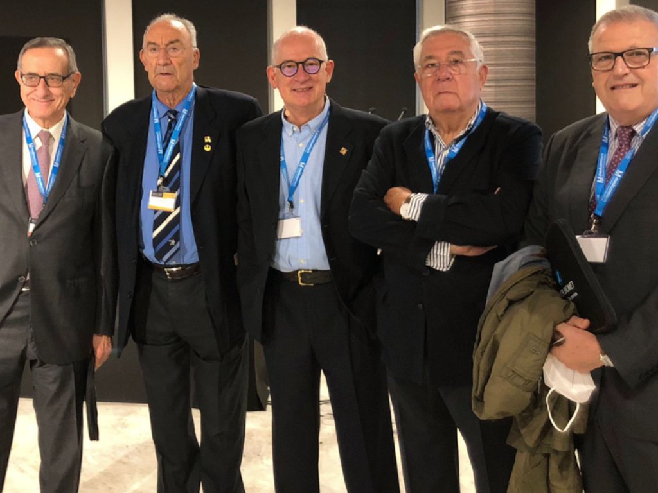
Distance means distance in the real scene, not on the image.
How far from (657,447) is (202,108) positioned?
6.49ft

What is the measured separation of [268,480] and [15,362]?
1.41 m

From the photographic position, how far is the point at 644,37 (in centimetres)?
200

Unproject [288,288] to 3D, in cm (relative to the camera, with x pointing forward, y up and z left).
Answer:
(282, -15, 14)

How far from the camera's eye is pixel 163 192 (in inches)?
116

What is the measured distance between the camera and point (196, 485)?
313cm

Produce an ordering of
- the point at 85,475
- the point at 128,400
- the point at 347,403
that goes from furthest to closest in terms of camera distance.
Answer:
the point at 128,400, the point at 85,475, the point at 347,403

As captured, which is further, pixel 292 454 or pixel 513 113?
pixel 513 113

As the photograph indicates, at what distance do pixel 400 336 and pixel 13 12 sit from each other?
6764 mm

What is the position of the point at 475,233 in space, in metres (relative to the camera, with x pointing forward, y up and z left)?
(2.36, 0.04, -0.43)

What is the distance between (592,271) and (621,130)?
0.42 meters

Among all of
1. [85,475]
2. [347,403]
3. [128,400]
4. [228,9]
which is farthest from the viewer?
[228,9]

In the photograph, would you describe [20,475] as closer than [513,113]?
Yes

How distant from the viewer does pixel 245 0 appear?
7937 mm

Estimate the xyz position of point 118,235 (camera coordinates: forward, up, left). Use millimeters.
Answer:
(2999, 40, 786)

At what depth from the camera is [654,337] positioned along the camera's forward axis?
1.88 meters

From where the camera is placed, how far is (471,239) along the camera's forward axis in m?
2.36

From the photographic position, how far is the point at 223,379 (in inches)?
121

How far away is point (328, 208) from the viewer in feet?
9.12

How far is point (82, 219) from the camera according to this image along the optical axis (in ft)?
9.80

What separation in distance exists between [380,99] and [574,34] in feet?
6.71

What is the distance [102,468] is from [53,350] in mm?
1287
